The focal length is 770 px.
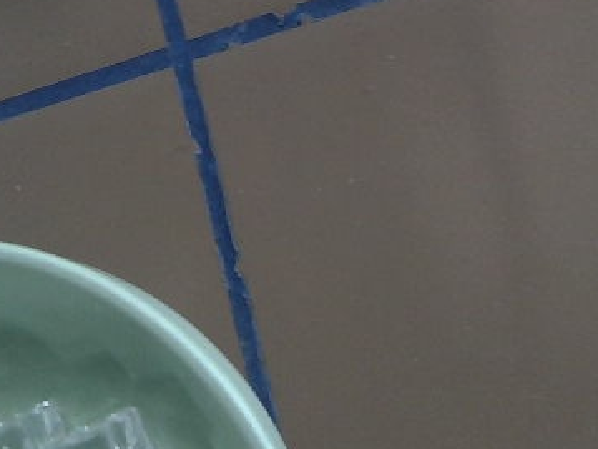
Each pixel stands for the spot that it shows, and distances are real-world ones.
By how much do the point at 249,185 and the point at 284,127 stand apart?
31 mm

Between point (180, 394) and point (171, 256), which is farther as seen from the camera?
point (171, 256)

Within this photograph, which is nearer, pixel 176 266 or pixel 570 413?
pixel 570 413

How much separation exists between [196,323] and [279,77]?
0.398 feet

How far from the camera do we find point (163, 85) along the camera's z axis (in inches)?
14.04

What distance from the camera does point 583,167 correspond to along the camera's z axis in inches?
12.73

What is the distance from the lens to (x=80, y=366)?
0.20 metres

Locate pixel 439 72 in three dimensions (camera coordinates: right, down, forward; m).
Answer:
(0.060, -0.066, 0.331)

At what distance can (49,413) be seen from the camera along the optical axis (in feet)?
0.65

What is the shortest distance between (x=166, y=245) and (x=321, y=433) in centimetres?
11.1

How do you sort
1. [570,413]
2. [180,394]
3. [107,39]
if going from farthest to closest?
1. [107,39]
2. [570,413]
3. [180,394]

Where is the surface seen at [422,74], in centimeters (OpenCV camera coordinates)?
(5.3, -6.5, 33.2)

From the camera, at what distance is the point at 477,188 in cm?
33.3

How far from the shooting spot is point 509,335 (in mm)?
336

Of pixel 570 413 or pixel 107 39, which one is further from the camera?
pixel 107 39

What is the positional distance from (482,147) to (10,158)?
22.7cm

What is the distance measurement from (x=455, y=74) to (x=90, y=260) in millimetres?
192

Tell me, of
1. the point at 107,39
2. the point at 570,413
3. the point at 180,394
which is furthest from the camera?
the point at 107,39

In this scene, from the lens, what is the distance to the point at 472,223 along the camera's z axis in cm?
33.4

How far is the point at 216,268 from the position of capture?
1.179 ft

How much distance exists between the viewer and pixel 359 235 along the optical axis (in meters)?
0.34

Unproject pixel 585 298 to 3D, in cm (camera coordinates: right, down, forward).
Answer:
(11.7, 3.0, 32.8)

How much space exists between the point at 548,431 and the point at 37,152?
0.872ft
